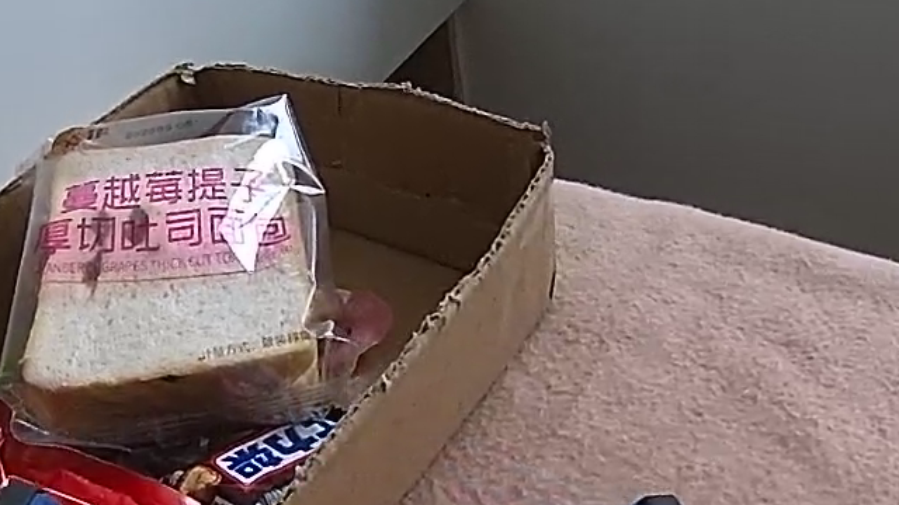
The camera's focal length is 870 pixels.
From this photo, how wide is the bagged bread loaf? Tell me briefly.
Answer:
The width of the bagged bread loaf is 8.7 centimetres.
I'm wondering how far the box located at <440, 194> is from the bagged bread loaf located at <174, 302>. Answer in a sentence.
Answer:
The estimated distance from the box located at <440, 194> to the bagged bread loaf located at <174, 302> is 10.8 centimetres.
From the camera, how far is the bagged bread loaf? Answer in a sentence.
Answer:
Seen from the camera, the bagged bread loaf lies at a depth of 22.4 centimetres.
